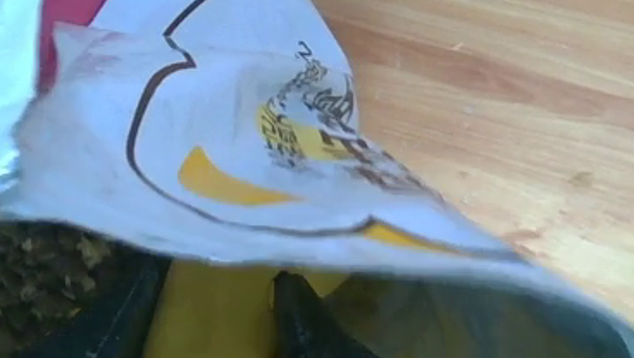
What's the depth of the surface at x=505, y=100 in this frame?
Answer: Maybe 322 millimetres.
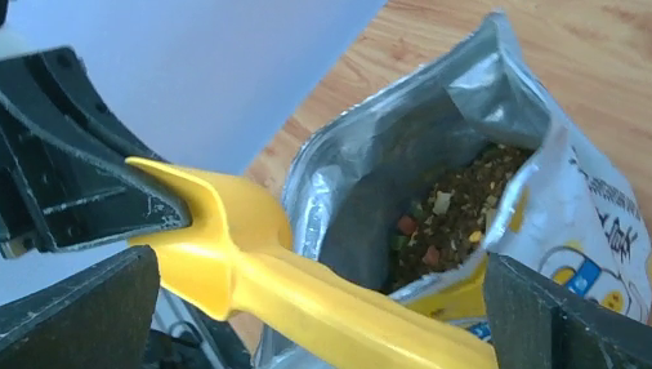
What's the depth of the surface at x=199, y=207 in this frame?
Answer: Maybe 252 millimetres.
